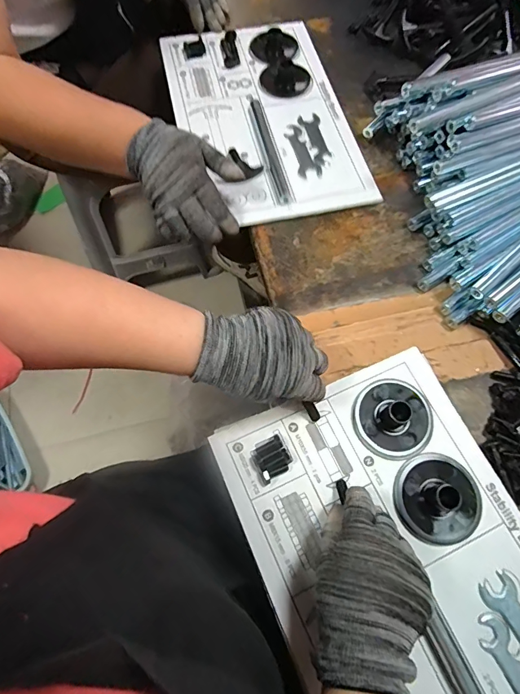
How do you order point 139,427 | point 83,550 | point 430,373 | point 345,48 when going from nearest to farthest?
point 83,550 < point 430,373 < point 345,48 < point 139,427

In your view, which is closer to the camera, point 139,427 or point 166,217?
point 166,217

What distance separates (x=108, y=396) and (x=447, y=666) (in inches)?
41.65

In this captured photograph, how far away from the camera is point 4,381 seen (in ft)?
0.87

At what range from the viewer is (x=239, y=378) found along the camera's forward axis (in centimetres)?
32.1

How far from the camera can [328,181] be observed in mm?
521

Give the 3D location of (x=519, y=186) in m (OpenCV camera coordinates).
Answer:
(0.290, -0.179, 0.462)

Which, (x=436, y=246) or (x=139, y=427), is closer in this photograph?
(x=436, y=246)

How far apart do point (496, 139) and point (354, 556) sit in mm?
462

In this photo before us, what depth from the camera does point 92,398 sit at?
118.6 centimetres

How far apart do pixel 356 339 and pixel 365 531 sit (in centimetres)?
20.5

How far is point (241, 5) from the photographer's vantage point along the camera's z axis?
0.68 metres

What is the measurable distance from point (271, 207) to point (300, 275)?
0.10 meters

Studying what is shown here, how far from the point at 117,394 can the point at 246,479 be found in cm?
93.0

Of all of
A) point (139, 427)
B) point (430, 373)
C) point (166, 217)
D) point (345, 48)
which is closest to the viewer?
point (430, 373)

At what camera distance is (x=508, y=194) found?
462 millimetres

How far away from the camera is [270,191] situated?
51.2cm

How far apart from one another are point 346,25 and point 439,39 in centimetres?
15.1

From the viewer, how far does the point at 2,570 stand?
0.539 ft

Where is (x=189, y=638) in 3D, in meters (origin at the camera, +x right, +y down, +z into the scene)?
(-0.034, 0.140, 0.198)

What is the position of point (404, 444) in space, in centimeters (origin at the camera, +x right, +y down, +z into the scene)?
(13.2, 8.9, 37.9)

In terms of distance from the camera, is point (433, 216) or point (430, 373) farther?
point (433, 216)

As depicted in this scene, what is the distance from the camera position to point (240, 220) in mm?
493
